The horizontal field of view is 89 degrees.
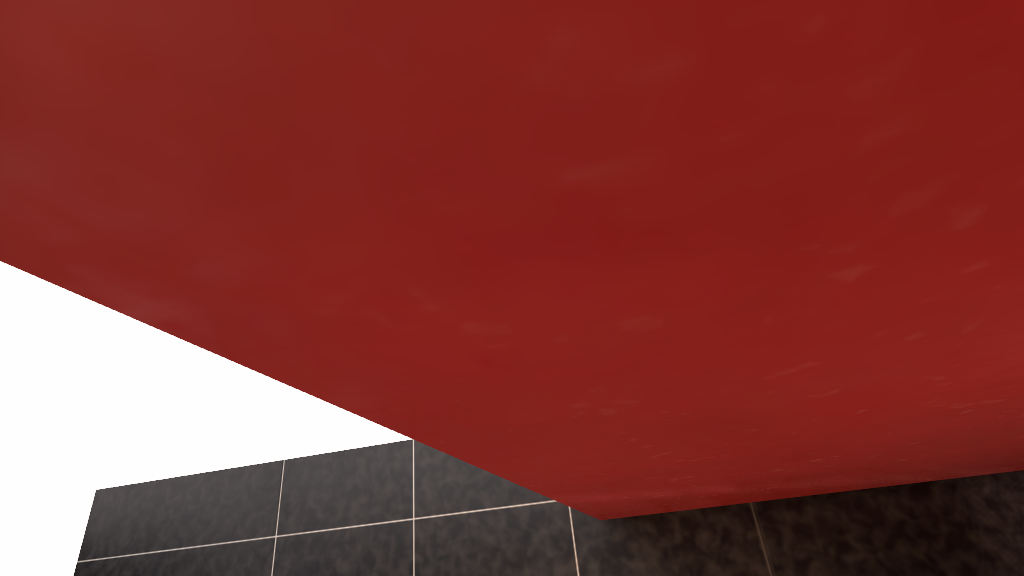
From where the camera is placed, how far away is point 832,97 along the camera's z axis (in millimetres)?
166

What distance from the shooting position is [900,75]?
6.31 inches

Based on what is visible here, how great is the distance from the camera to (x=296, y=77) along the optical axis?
0.464 feet

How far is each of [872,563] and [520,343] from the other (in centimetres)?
183.3

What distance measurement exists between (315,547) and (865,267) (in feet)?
7.426

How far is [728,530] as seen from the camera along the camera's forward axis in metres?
1.714

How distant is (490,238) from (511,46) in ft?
0.297

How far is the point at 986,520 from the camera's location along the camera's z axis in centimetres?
155.2

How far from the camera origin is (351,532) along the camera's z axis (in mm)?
2044

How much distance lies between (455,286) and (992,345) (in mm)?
443

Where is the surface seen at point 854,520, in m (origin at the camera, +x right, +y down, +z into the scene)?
(1.063, 0.722, 1.637)

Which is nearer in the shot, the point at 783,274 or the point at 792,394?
the point at 783,274

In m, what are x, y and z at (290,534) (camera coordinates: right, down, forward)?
(-0.885, 0.985, 2.106)

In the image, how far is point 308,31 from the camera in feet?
0.427

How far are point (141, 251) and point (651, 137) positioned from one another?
7.68 inches

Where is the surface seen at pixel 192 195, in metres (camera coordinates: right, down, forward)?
(-0.108, -0.031, 0.179)

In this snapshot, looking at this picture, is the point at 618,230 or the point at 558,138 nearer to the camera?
the point at 558,138

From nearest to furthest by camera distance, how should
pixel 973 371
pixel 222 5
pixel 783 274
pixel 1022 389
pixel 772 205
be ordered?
pixel 222 5
pixel 772 205
pixel 783 274
pixel 973 371
pixel 1022 389

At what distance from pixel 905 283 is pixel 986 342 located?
0.191 meters

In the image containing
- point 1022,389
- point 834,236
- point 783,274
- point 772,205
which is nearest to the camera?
point 772,205

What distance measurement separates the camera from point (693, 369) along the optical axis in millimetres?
402

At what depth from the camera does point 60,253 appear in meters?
0.200
